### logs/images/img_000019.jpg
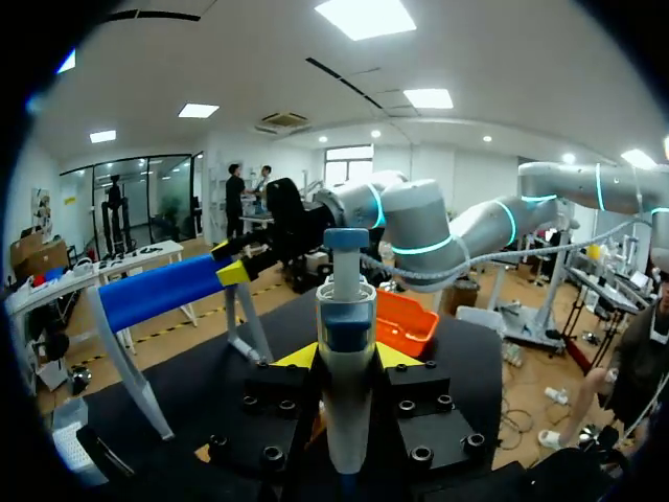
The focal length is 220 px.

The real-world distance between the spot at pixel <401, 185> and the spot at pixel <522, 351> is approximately 210 cm.
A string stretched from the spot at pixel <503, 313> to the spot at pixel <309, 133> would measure 472 cm.
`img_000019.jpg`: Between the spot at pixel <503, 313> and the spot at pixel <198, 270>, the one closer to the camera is the spot at pixel <198, 270>.
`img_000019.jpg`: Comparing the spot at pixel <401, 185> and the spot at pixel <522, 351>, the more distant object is the spot at pixel <522, 351>.
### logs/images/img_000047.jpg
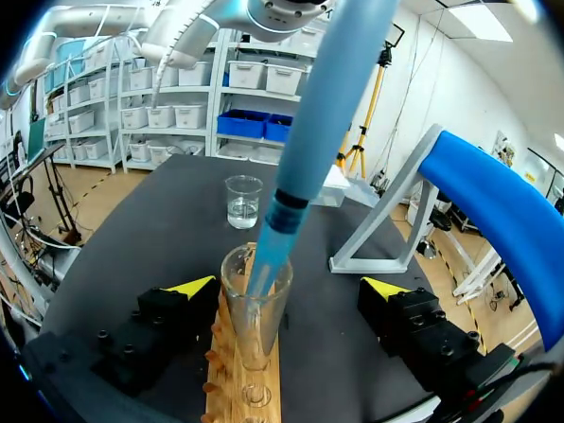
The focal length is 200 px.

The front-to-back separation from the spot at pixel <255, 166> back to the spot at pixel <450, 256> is 98 cm.
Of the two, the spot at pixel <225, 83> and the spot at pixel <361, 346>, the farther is the spot at pixel <225, 83>.
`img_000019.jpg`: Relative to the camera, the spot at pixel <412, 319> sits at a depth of 61 cm.
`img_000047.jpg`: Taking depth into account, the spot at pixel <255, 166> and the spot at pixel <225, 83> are 135 cm apart.
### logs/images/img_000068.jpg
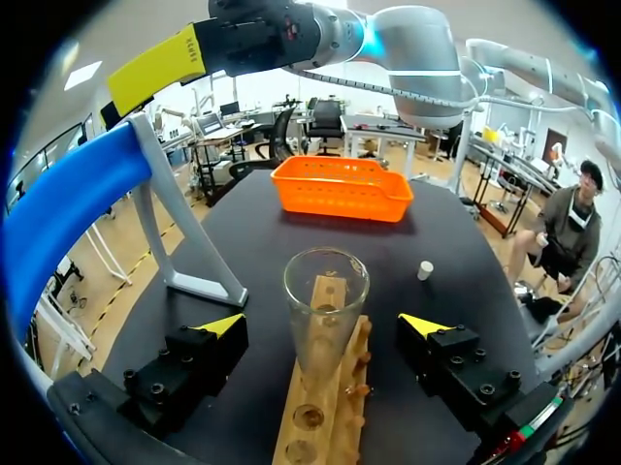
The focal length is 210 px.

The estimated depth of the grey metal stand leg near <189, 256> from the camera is 34 cm.
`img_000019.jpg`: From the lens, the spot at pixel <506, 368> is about 128 cm away.
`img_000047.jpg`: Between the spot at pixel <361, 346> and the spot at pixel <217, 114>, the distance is 182 cm.
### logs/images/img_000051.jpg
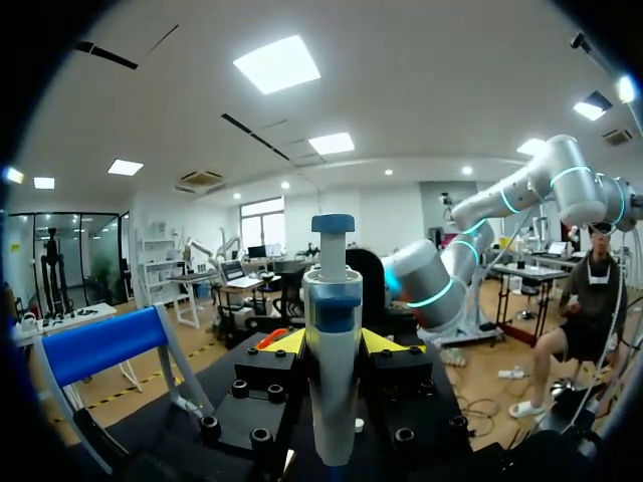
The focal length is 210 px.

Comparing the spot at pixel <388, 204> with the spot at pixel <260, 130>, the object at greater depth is the spot at pixel <388, 204>.
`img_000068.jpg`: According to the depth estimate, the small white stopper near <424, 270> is 29 cm from the camera.
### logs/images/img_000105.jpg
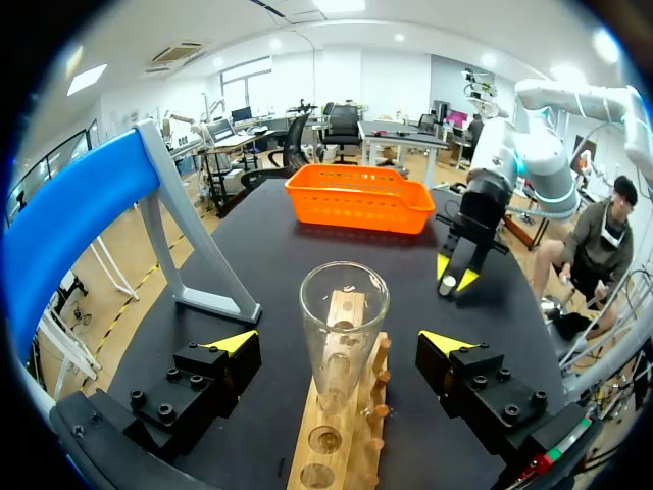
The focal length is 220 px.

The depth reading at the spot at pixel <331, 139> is 263 cm.
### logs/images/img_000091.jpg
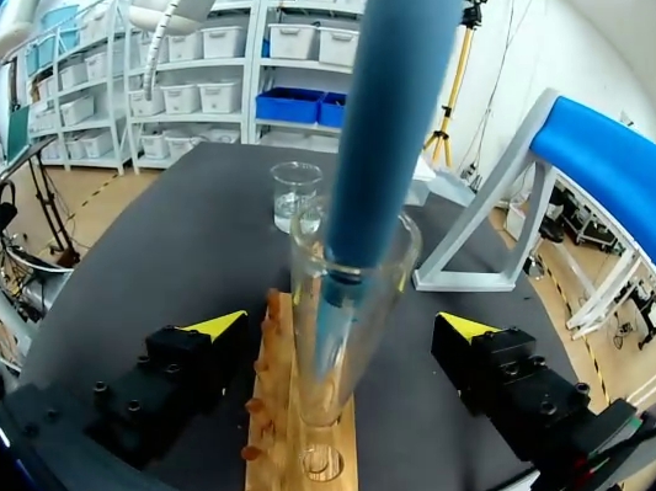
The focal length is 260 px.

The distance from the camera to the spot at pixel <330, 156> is 59 cm.
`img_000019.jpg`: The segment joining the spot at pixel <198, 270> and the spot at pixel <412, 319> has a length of 55 cm.
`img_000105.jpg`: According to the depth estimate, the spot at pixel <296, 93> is 399 cm from the camera.
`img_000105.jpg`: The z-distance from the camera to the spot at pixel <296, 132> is 117 cm.
